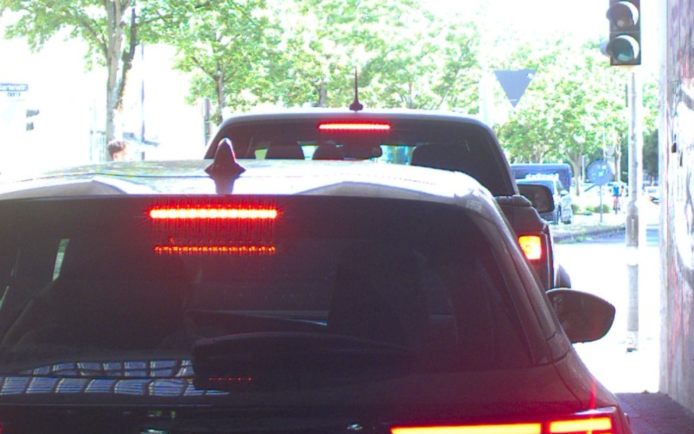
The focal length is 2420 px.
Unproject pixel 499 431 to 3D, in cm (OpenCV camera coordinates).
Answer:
(28, 39, 443)

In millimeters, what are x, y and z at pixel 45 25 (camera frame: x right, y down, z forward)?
(-7517, -4762, 60856)

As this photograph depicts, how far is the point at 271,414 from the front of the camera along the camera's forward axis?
14.2 feet

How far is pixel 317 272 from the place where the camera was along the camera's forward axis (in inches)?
189

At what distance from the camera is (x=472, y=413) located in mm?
4425

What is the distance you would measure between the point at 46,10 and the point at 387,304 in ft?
184

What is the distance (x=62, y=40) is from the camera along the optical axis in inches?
2445

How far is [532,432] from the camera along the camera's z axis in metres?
4.35

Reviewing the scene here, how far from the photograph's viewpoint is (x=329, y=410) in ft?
14.3

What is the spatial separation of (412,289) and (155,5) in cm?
5557

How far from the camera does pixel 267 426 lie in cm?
429

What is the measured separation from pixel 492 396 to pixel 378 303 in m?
0.28

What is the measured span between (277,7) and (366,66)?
18.6m

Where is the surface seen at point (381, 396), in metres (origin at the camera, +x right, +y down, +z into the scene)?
(0.06, 0.33, 4.43)

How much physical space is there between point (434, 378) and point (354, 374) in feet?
0.50

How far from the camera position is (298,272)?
4.82 m

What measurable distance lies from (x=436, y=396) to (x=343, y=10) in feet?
237

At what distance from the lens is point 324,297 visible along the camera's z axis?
4.56 m
